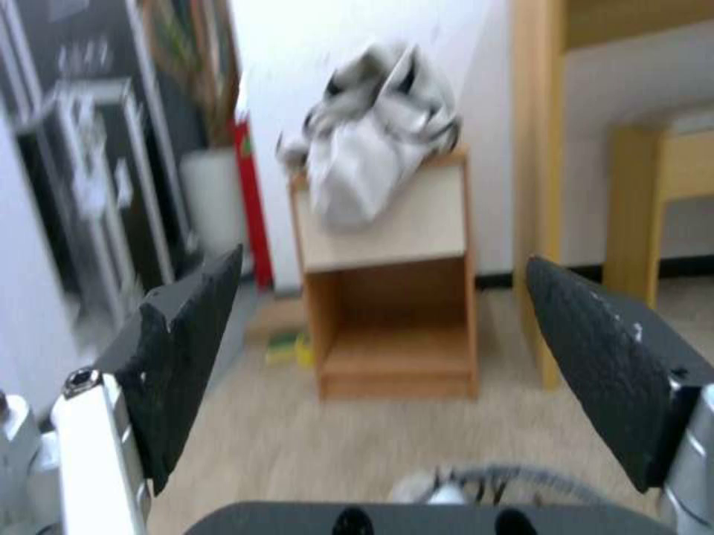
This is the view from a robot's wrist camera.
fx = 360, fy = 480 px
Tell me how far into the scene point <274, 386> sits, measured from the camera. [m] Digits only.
1.0
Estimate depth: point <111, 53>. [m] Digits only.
1.7
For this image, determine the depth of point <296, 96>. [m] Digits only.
1.3
